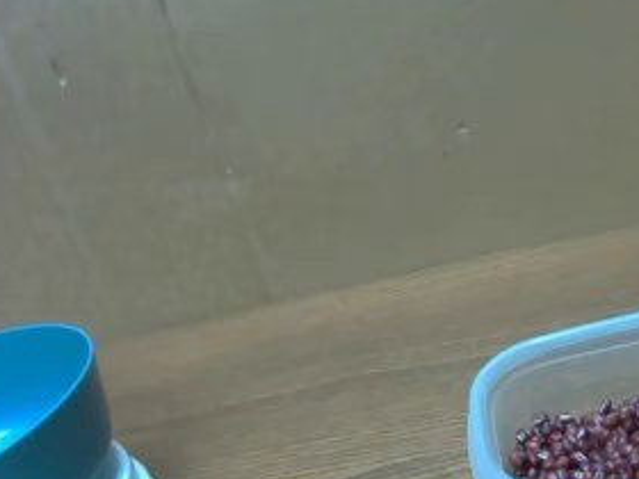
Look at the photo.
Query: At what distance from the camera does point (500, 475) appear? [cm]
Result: 26.0cm
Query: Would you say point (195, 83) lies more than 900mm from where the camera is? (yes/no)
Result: No
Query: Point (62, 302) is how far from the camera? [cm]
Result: 69.4cm
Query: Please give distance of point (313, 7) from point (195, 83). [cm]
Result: 10.9cm
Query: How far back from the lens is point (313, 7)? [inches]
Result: 22.2in
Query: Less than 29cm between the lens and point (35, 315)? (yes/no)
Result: No
